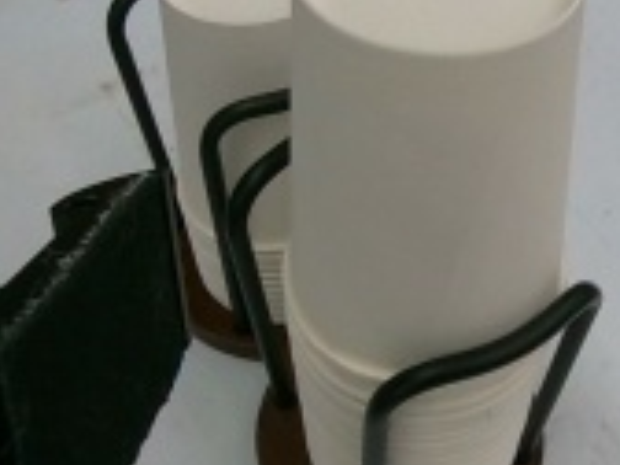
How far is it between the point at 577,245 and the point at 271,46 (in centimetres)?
19.0

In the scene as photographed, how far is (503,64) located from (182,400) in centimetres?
23.0

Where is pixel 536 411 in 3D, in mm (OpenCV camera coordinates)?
(75, 59, 255)

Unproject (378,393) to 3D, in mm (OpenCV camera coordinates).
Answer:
(16, 37, 186)

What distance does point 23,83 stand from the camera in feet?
1.493

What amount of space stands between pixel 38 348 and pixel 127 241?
21 mm

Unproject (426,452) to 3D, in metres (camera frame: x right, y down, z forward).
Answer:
(0.034, 0.063, 0.227)

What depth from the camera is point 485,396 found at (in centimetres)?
21.0

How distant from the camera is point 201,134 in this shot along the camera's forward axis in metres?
0.266

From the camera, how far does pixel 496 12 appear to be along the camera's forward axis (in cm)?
13.8

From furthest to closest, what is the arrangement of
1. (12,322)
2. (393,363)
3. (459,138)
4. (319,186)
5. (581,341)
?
(581,341) → (393,363) → (319,186) → (459,138) → (12,322)

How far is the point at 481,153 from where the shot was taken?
143mm

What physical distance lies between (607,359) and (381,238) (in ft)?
0.641

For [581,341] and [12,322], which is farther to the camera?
[581,341]

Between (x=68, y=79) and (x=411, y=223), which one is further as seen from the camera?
(x=68, y=79)

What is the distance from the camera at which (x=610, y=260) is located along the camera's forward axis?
35.0 cm

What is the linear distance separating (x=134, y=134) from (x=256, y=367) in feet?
0.505

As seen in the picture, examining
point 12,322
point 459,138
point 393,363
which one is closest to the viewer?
point 12,322

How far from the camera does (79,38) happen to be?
478 millimetres

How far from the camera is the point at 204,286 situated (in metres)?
0.343

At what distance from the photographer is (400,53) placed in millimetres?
130

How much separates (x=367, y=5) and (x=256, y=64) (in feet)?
0.335

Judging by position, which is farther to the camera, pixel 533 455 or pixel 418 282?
pixel 533 455
